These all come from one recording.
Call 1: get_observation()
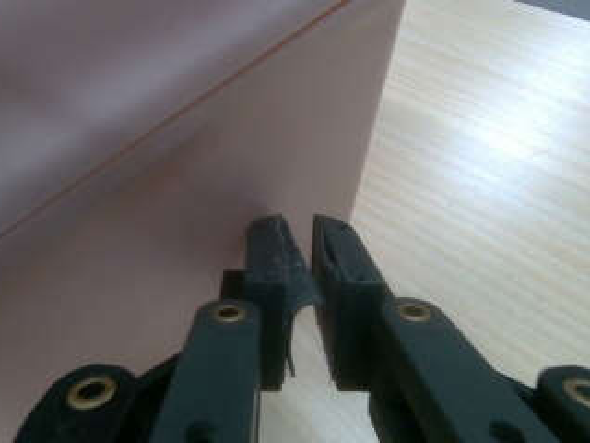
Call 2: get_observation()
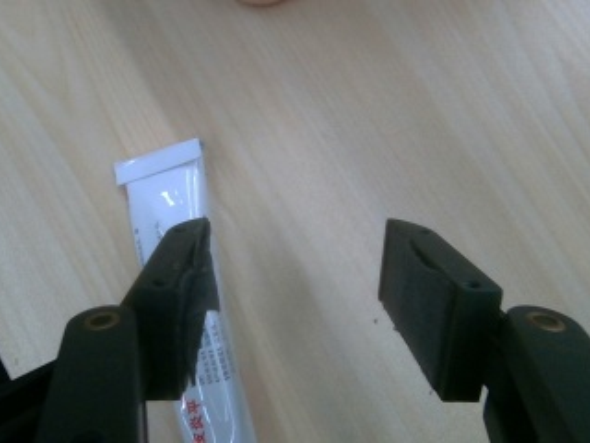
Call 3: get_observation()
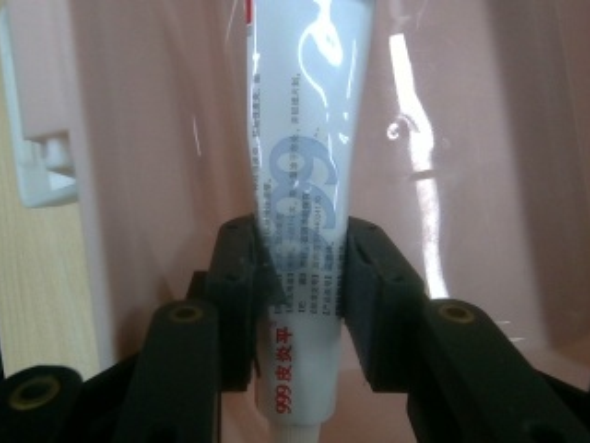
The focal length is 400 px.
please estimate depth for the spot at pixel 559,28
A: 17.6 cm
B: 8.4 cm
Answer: A
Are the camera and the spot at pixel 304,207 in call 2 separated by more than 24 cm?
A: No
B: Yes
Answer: A
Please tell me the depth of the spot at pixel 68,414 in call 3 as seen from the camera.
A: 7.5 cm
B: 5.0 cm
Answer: B
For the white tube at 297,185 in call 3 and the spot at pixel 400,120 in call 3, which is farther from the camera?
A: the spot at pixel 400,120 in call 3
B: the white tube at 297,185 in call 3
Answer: A
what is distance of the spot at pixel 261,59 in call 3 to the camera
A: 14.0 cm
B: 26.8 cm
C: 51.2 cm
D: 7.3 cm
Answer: D
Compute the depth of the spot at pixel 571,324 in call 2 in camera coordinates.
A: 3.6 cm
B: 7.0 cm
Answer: B
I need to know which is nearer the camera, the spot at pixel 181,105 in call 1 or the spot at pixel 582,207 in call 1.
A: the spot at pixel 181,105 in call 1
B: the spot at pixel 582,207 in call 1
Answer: A
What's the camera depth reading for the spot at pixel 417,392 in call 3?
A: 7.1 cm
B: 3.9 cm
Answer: A
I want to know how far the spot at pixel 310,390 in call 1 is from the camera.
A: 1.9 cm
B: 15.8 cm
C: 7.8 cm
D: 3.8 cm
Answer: B
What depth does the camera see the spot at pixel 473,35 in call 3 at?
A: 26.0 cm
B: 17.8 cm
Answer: B
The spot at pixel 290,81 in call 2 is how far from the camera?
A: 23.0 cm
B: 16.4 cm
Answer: B
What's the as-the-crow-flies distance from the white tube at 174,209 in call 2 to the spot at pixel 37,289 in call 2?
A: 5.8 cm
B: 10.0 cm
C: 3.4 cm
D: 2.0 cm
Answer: A
